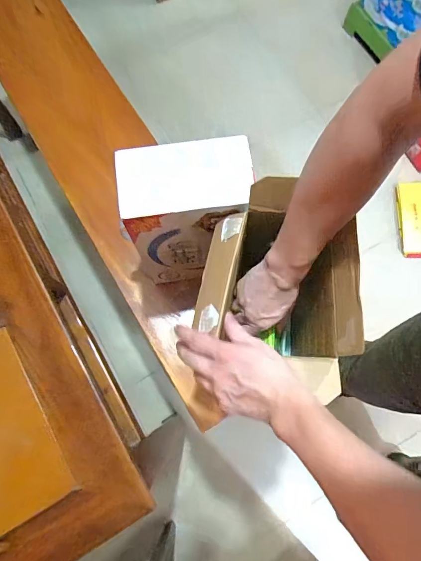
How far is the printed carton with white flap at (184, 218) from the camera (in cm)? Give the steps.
Edges: (184, 142), (184, 280)
Physical size ~ 25.9 cm
Size in the image = 280 - 142 = 138 px
Focal length ~ 360 px
Depth = focal length * physical size / size in the image = 360 * 25.9 / 138 = 67.6 cm
